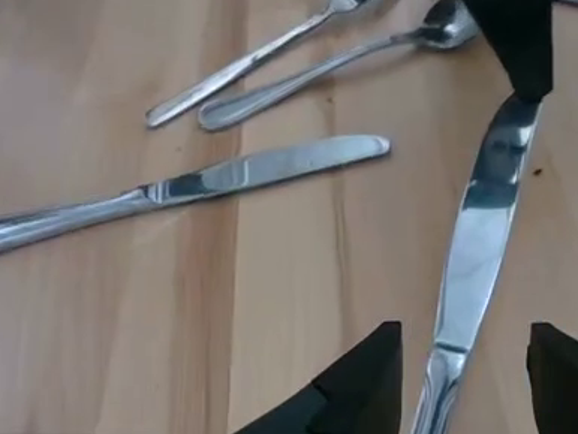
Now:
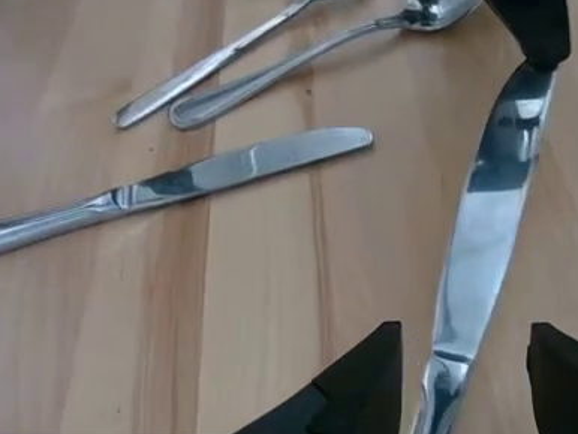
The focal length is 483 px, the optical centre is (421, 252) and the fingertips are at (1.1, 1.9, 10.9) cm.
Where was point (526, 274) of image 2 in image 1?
[525, 277]
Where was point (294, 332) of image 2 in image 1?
[317, 326]
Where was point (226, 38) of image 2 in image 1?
[251, 45]
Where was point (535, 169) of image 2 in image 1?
[522, 190]
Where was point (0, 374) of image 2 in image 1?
[42, 359]
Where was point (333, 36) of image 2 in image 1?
[352, 49]
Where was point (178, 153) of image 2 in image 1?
[207, 153]
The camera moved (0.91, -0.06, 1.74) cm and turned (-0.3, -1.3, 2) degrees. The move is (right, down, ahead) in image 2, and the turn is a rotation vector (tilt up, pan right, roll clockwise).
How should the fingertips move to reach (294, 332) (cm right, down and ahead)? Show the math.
Match in image 1: (317, 326)
Lens distortion: small
With the camera's turn undone = (317, 326) rotated by (0.3, 1.3, -2) degrees = (331, 326)
Shift in x = 331 - 294 = 37 px
Pixels from centre = 331 - 421 = -90 px
Depth = (focal length * move right - pixels from centre * move ahead) / shift = (483 * 0.91 - (-90) * 1.74) / 37 = (439.53 - (-156.6)) / 37 = 596.13 / 37 = 16.1 cm
Right of the camera = (x - centre x) * depth / focal length = (294 - 421) * 16.1 / 483 = -4.2 cm
Down from the camera = (y - centre y) * depth / focal length = (332 - 252) * 16.1 / 483 = 2.7 cm
From the fingertips = (right, down, depth) - fingertips = (-4.2, 2.7, 16.1) - (1.1, 1.9, 10.9) = (-5.3, 0.8, 5.2) cm
Between the fingers? no
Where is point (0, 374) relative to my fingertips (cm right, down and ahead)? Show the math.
Match in image 1: (42, 359)
Lens distortion: small
With the camera's turn undone = (42, 359) rotated by (0.3, 1.3, -2) degrees = (64, 367)
Shift in x = 64 - 0 = 64 px
Pixels from centre = 64 - 421 = -357 px
Depth = (focal length * move right - pixels from centre * move ahead) / shift = (483 * 0.91 - (-357) * 1.74) / 64 = (439.53 - (-621.18)) / 64 = 1060.71 / 64 = 16.6 cm
Right of the camera: about -14.7 cm
Down from the camera: about 4.3 cm
From the fingertips = (right, down, depth) - fingertips = (-14.7, 4.3, 16.6) - (1.1, 1.9, 10.9) = (-15.8, 2.4, 5.7) cm
Between the fingers? no
